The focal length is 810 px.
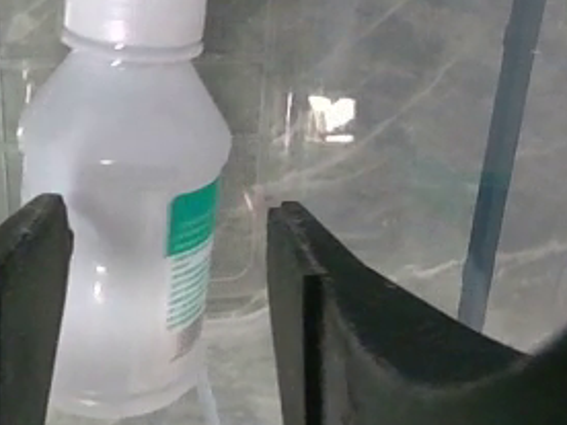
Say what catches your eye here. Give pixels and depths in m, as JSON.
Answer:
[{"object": "white bottle", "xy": [132, 140], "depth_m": 0.151}]

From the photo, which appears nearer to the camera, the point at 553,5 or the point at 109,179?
the point at 109,179

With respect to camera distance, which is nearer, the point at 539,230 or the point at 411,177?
the point at 411,177

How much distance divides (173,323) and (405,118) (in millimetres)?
90

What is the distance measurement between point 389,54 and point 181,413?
0.12 metres

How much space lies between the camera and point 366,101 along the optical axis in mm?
215

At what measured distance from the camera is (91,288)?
0.16 m

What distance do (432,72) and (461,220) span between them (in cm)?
4.8

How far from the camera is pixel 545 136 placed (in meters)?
0.23

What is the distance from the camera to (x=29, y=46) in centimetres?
18.3

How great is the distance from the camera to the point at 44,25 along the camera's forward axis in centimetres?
18.2

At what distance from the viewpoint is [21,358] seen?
0.12 m

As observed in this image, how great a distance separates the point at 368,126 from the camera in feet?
0.72

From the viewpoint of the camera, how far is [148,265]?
15.9 cm

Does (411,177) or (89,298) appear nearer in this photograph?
(89,298)

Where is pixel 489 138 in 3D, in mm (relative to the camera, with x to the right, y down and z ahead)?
(57, -21, 231)

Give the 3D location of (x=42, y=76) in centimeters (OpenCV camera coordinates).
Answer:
(-5.8, -3.2, 18.8)
